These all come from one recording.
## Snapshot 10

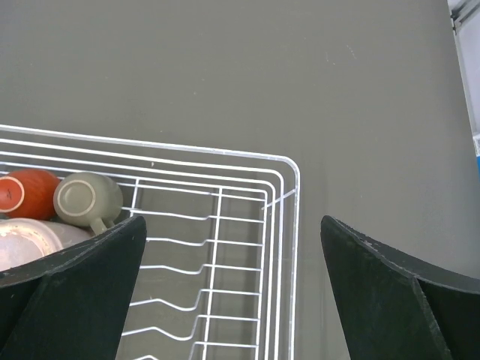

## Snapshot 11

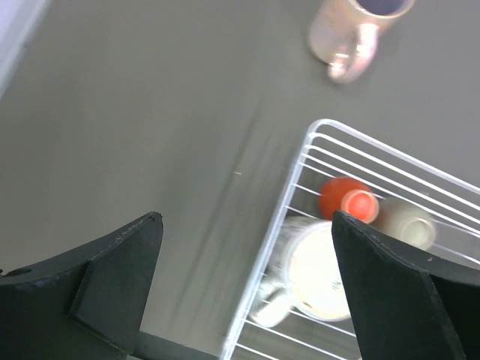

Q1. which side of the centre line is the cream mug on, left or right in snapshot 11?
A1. right

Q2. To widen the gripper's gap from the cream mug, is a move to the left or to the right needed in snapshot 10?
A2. right

